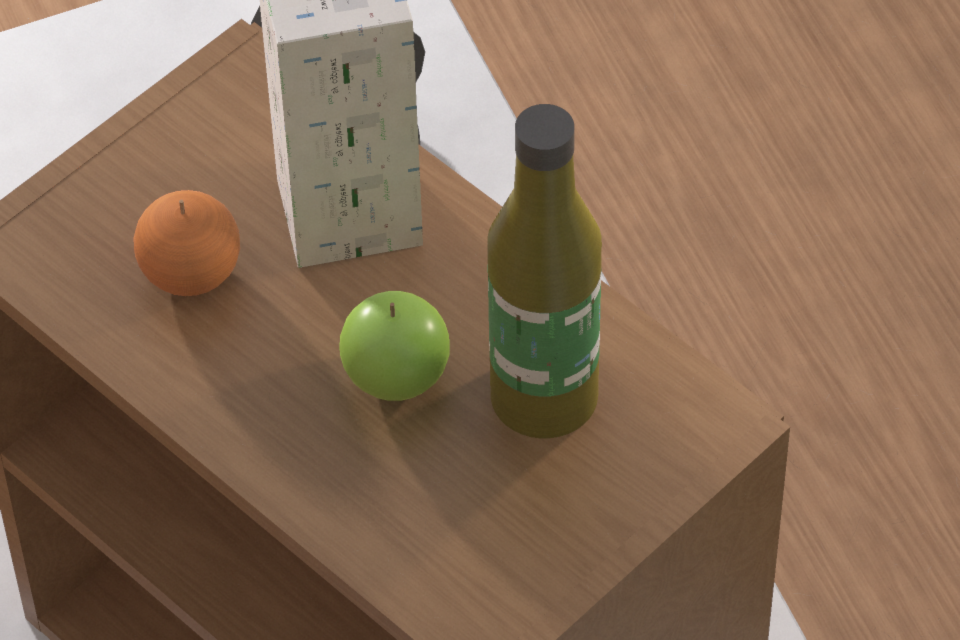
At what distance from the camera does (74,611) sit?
7.426 ft

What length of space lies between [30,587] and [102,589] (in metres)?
0.06

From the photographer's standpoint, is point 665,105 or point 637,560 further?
point 665,105

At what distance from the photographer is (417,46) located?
7.831 feet

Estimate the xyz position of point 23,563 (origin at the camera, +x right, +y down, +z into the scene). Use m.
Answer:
(-0.297, 0.158, 2.206)

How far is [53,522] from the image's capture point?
2201 millimetres

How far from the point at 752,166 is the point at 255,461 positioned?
5.437 ft

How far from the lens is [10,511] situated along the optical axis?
7.083 ft

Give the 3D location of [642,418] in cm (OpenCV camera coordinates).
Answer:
(9.0, 5.4, 187.3)

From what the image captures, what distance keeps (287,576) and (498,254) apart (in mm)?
365

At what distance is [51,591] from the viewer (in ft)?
7.39

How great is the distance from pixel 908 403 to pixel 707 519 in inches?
56.98

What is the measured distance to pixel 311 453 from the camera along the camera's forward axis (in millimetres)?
1862

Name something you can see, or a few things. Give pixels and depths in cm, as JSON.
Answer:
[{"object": "box", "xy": [344, 125], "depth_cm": 184.8}]

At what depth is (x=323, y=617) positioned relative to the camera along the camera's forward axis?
202.8 cm

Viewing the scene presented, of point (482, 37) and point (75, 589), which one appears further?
point (482, 37)

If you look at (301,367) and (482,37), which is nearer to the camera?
(301,367)

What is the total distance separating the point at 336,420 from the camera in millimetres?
1875
